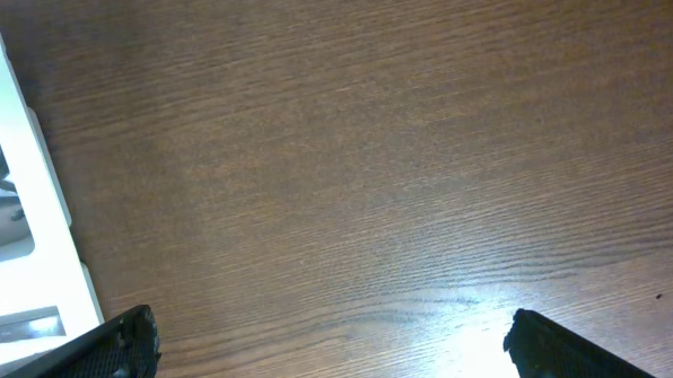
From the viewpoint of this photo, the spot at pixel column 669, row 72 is 10 inches away.
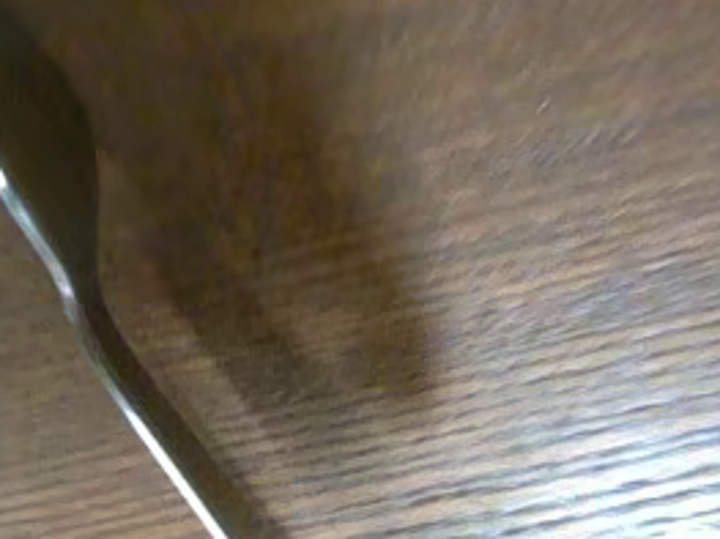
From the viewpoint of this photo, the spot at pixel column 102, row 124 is 5 inches away.
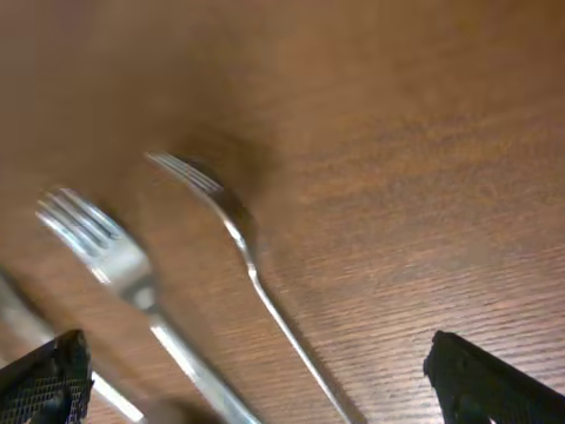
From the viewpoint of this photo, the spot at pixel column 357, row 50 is 8 inches away.
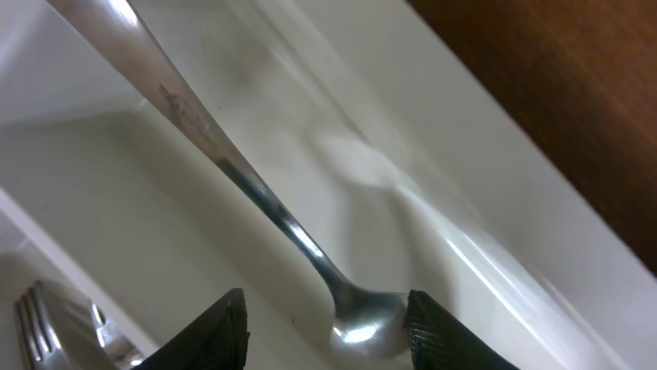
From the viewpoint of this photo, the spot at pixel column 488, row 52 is 5 inches away.
